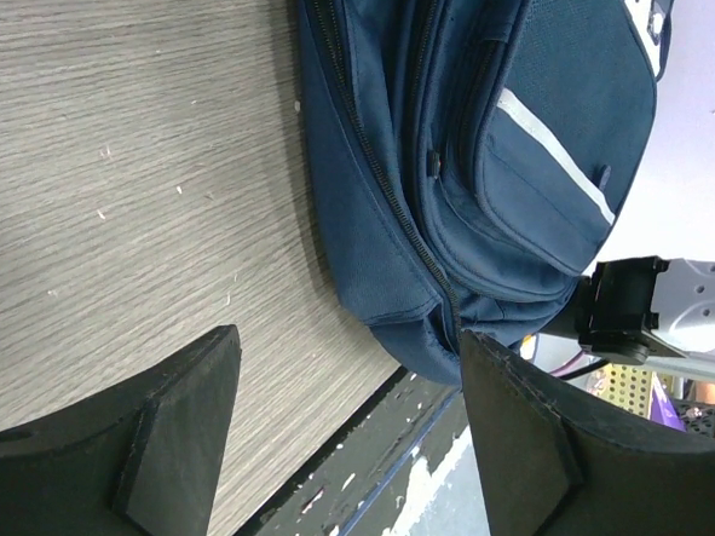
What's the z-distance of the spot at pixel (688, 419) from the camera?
About 910 mm.
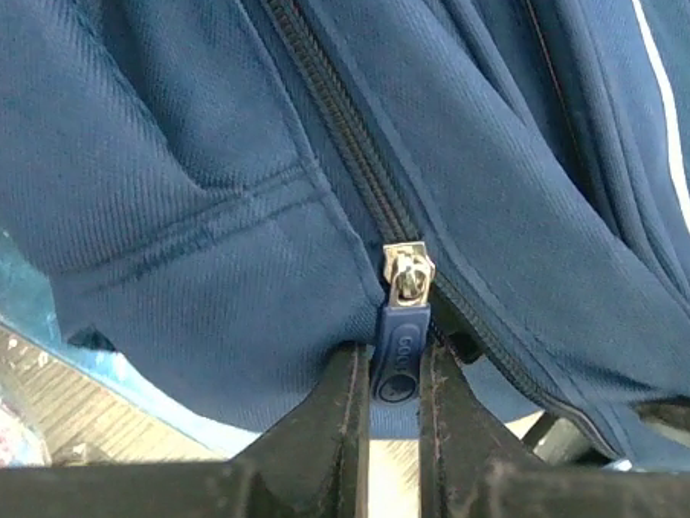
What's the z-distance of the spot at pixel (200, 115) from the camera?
About 126 mm.
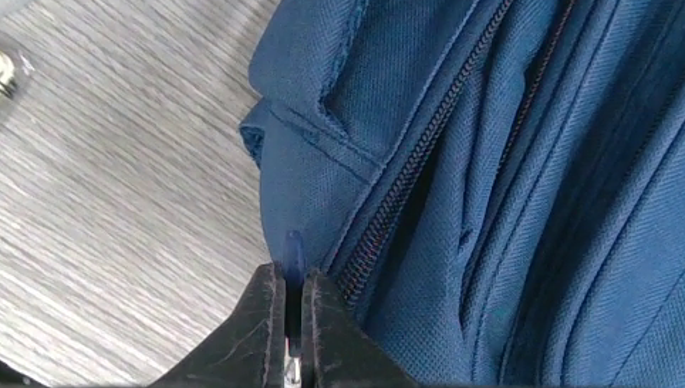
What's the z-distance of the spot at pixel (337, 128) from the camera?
About 163 mm.
